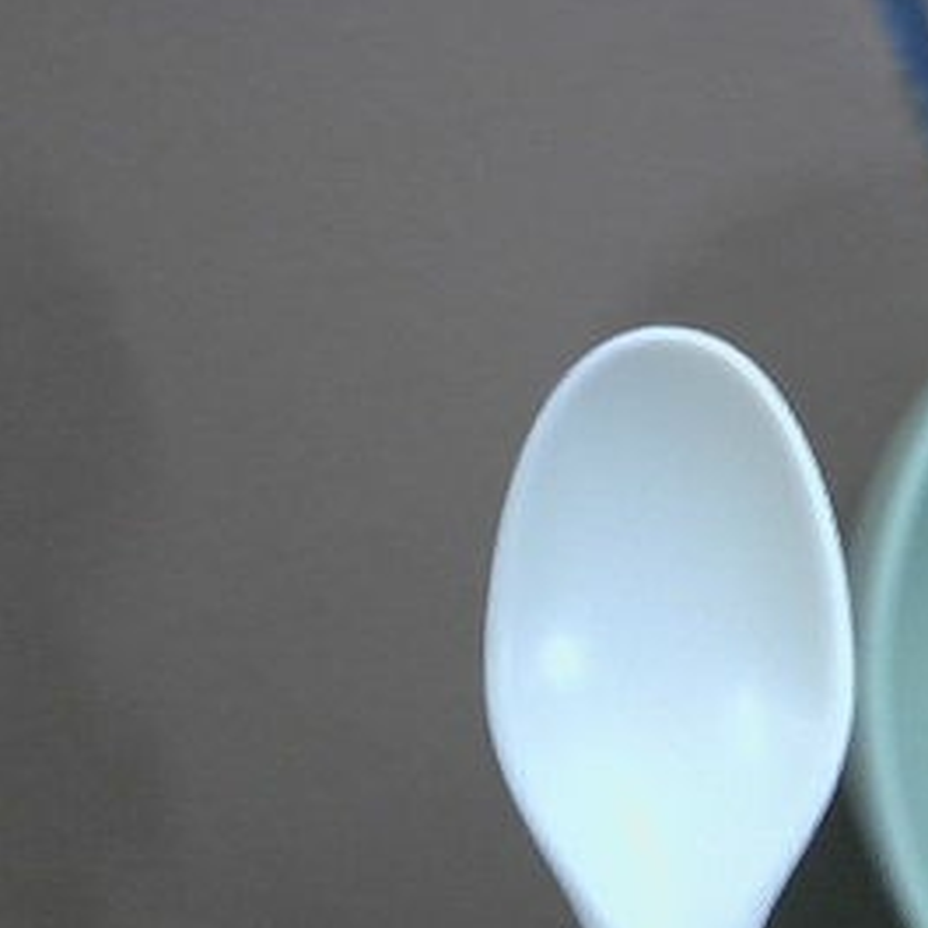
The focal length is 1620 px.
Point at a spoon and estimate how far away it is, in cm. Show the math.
Position in the image: (670, 625)
Edges: (492, 731), (849, 731)
Apparent size = 849 - 492 = 357 px
Physical size: about 3.4 cm
Depth = focal length * physical size / apparent size = 1620 * 3.4 / 357 = 15.4 cm
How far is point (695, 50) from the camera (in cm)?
27.6
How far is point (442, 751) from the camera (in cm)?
25.4
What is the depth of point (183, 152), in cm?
25.8
